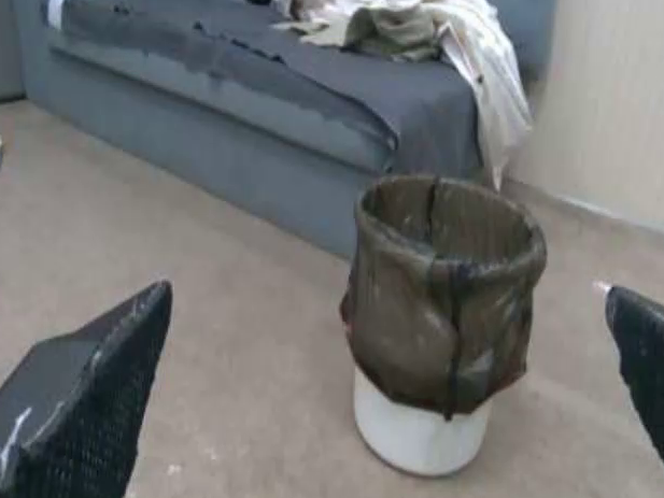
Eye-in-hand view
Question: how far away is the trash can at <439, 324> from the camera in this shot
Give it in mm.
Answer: 610 mm

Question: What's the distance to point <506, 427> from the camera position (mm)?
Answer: 795 mm

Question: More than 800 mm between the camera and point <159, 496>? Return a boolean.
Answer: false

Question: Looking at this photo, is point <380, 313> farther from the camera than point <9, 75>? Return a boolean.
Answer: false

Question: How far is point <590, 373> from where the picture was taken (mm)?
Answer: 924 mm

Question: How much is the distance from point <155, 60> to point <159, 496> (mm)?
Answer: 940 mm

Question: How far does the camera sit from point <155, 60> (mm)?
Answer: 1340 mm

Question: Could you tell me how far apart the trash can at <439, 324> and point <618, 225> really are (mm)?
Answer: 1096 mm

